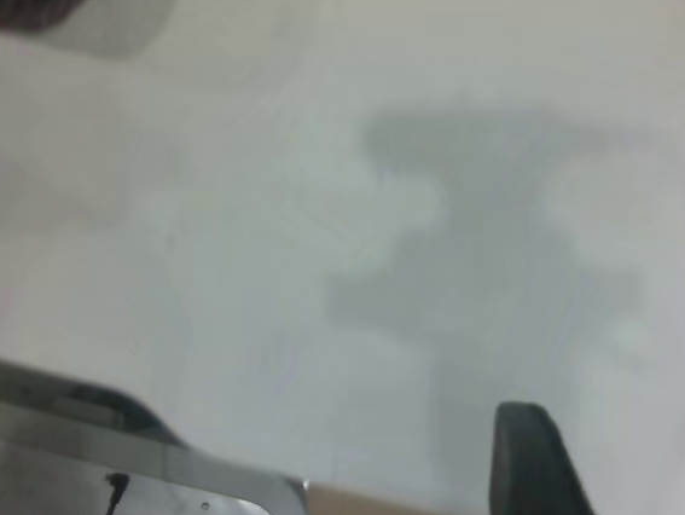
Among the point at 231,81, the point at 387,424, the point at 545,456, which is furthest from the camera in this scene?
the point at 387,424

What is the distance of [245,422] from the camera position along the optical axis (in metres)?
0.391

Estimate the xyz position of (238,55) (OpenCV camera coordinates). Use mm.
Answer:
(-50, -98, 359)

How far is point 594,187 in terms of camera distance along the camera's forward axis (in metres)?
0.369

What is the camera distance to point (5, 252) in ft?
1.235

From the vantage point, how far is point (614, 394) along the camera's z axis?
0.387m

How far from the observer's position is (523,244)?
0.374 metres

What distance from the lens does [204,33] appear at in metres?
0.358

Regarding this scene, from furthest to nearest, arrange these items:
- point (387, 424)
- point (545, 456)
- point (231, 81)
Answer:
point (387, 424) > point (231, 81) > point (545, 456)

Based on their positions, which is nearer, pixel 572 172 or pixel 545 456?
pixel 545 456

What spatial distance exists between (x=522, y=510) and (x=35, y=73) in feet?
1.123

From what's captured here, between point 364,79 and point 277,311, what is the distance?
12.5 centimetres

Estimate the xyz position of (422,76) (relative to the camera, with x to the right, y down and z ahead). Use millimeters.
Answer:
(39, -88, 361)

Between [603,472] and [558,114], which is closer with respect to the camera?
[558,114]

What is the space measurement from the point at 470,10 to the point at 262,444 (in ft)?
0.801

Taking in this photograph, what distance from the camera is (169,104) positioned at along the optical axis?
1.193 feet

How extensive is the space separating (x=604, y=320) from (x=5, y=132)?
1.036ft

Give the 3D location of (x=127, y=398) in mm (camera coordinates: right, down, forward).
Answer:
(-114, 75, 389)

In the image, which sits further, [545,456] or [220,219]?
[220,219]

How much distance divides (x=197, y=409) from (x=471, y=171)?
189 millimetres

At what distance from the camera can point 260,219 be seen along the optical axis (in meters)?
0.373

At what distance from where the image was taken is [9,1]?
13.99 inches

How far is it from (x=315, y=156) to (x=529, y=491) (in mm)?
287
